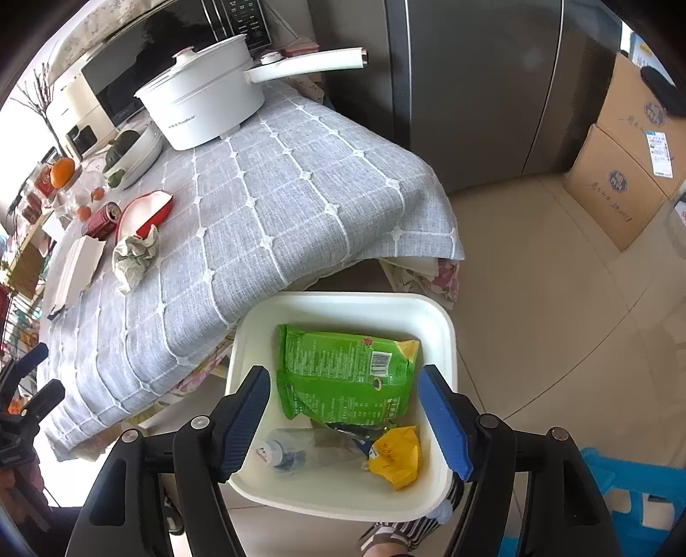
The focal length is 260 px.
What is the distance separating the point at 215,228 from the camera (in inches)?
10.78

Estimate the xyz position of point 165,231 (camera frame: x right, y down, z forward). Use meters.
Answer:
(-0.248, -0.095, 0.295)

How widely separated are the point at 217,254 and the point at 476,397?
49.3 cm

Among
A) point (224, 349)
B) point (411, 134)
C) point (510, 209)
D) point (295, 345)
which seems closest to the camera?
point (224, 349)

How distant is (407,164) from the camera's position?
0.873ft

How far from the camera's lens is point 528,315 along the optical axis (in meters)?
0.486

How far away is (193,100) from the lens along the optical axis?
0.283 meters

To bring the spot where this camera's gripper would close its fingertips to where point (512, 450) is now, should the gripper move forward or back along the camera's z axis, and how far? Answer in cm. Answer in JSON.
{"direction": "back", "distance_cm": 7.3}

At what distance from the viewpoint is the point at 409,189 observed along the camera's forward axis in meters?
0.252

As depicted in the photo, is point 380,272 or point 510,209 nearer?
point 380,272

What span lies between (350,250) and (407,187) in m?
0.090

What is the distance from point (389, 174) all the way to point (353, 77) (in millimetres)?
473

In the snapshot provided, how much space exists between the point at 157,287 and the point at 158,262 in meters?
0.040

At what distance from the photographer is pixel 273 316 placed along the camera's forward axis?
29.5 centimetres

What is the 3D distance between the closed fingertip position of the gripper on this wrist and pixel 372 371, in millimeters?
206

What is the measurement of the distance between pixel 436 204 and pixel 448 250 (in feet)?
0.190

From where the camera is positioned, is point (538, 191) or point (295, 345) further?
point (538, 191)

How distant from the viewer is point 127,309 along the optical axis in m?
0.249

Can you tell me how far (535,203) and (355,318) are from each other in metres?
0.716

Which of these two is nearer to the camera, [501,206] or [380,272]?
[380,272]

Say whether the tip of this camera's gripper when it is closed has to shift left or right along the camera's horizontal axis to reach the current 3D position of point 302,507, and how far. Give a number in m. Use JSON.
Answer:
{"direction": "left", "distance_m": 0.040}

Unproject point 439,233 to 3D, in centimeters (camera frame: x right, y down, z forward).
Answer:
(10.9, -7.7, 28.4)

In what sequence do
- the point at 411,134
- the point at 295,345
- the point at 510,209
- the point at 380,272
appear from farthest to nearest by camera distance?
the point at 510,209, the point at 380,272, the point at 411,134, the point at 295,345

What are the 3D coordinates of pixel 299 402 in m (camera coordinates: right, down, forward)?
(-0.063, 0.141, 0.344)

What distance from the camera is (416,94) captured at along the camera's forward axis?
1.103 ft

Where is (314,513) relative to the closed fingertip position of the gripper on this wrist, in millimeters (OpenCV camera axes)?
(-29, 157, 53)

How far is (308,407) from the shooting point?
1.112 feet
